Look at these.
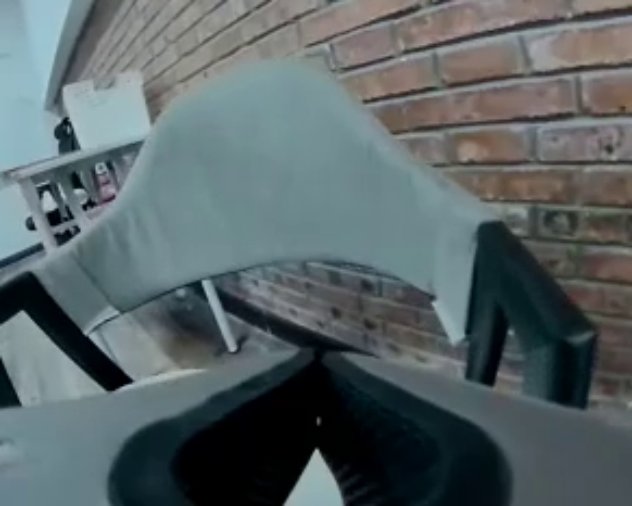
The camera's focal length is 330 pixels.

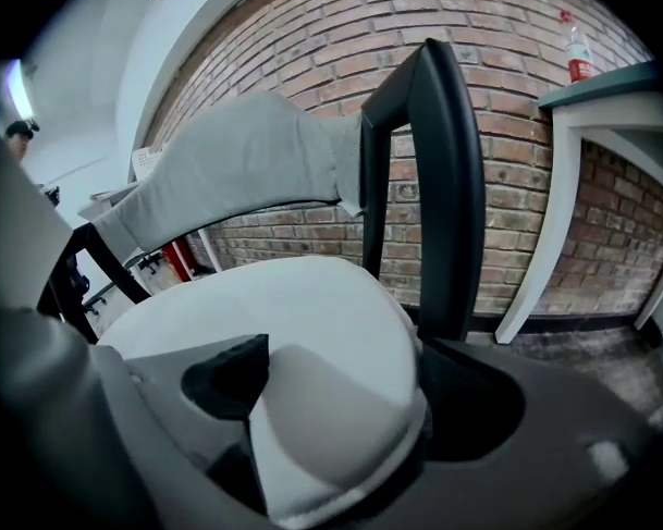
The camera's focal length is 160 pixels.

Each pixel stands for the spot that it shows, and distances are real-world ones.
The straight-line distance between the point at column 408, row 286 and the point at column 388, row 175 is 0.475 metres.
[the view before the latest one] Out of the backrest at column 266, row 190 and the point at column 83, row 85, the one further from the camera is the point at column 83, row 85.
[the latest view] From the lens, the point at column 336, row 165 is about 0.191 metres away.
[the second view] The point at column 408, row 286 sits 0.531 metres from the camera.
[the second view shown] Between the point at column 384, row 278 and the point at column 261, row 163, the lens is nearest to the point at column 261, row 163.
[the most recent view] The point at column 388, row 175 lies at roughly 0.138 metres from the camera.
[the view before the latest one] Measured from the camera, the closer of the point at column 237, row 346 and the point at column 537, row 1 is the point at column 537, row 1.
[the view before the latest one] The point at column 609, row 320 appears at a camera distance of 0.408 metres.
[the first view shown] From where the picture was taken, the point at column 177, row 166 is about 0.406 metres away.
